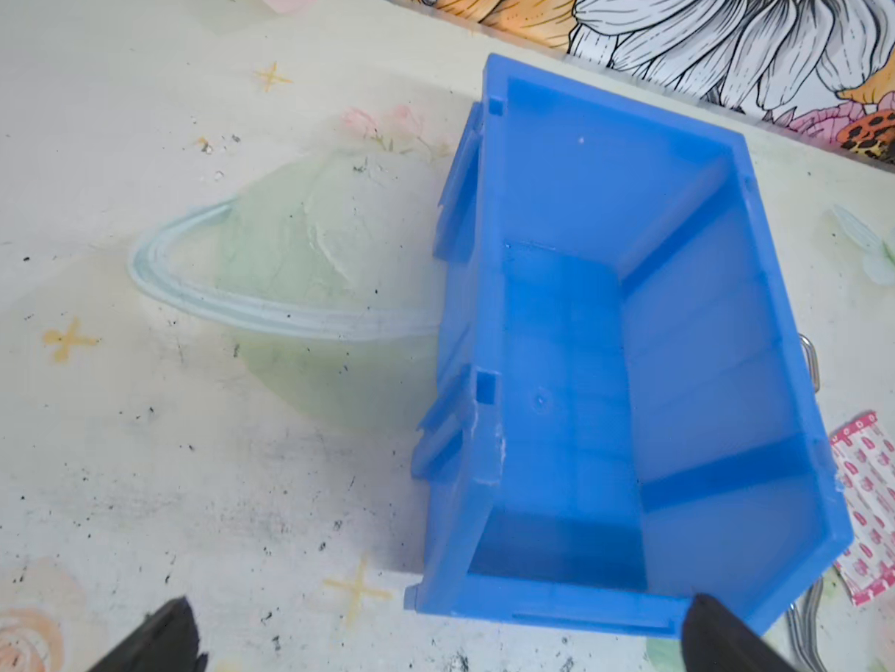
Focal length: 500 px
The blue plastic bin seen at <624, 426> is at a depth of 31.5 cm.
